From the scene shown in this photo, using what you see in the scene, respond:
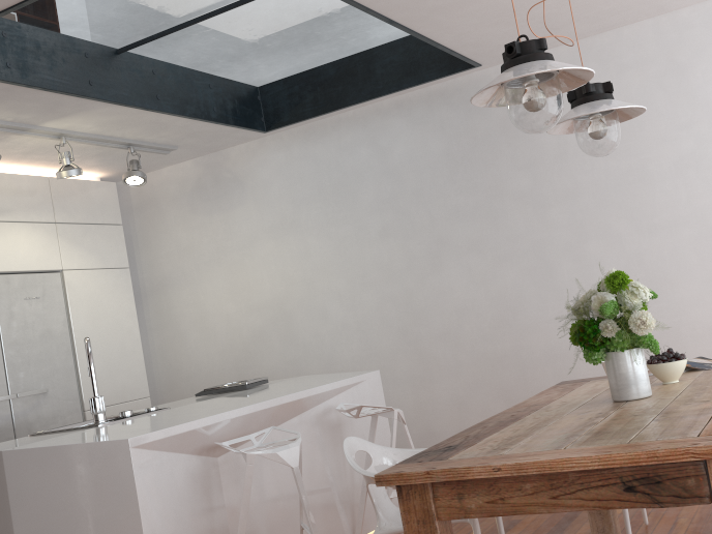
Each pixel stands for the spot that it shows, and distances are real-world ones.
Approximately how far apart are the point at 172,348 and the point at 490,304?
242 centimetres

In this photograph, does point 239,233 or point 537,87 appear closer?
point 537,87

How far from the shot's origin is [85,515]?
3401 mm

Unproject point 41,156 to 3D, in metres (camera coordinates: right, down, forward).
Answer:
(-1.94, -0.68, 5.62)

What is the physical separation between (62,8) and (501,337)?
301 cm

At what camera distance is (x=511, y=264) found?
5412 millimetres

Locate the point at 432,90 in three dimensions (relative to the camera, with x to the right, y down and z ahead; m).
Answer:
(0.46, -1.08, 5.62)

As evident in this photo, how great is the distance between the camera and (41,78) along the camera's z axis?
4.30 metres

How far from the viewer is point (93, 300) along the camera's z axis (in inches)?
238

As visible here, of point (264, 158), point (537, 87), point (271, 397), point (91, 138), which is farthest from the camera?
point (264, 158)

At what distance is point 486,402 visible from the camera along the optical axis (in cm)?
550

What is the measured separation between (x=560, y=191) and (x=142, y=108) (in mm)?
2385

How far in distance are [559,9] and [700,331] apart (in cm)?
185

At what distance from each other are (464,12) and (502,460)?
104 inches

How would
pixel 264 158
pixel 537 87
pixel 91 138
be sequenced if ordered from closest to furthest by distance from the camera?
pixel 537 87 < pixel 91 138 < pixel 264 158

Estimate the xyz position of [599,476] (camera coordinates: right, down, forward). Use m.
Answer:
(0.59, 0.51, 2.23)

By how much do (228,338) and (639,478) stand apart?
4444 millimetres

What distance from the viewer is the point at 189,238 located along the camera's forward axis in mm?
6488

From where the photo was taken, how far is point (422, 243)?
18.6 ft

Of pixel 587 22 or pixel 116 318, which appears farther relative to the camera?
pixel 116 318

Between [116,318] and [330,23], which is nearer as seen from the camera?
[330,23]

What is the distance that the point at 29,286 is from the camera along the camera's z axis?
5601mm

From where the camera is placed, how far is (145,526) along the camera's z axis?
3.38m
